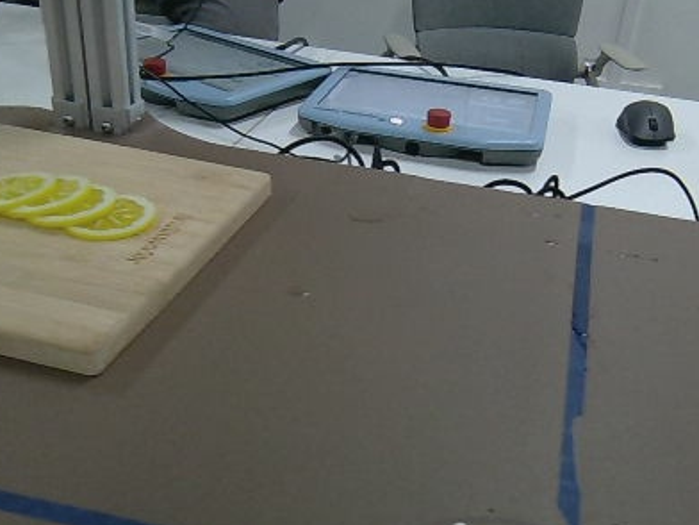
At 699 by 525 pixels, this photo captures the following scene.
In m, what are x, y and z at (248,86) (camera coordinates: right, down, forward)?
(-0.126, -0.221, 1.073)

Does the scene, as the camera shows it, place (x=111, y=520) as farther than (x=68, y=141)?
No

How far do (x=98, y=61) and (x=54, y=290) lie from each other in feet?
0.87

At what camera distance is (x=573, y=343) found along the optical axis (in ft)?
1.54

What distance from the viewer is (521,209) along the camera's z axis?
627 millimetres

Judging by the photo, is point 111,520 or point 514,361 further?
point 514,361

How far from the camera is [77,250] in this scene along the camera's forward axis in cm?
49.8

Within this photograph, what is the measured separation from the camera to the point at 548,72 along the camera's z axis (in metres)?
2.04

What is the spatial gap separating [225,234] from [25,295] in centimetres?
13.5

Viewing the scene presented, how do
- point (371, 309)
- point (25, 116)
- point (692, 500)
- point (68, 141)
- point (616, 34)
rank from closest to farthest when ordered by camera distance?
1. point (692, 500)
2. point (371, 309)
3. point (68, 141)
4. point (25, 116)
5. point (616, 34)

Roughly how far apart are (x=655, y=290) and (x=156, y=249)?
0.32 m

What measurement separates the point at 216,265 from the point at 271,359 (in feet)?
0.35

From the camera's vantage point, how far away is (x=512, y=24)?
2.06 metres

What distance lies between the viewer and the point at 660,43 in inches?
94.35

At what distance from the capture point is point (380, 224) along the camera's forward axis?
59.1 centimetres

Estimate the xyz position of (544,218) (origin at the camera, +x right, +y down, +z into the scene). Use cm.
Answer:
(14.6, -3.3, 61.4)

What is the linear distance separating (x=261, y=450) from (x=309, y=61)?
86.6cm

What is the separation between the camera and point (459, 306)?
50.0cm

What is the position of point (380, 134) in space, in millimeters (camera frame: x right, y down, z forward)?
(37, -149, 977)

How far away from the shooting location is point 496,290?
0.52 metres

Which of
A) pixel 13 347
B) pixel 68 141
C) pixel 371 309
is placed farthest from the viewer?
pixel 68 141

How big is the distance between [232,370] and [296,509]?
10.4 centimetres

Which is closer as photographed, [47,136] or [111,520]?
[111,520]
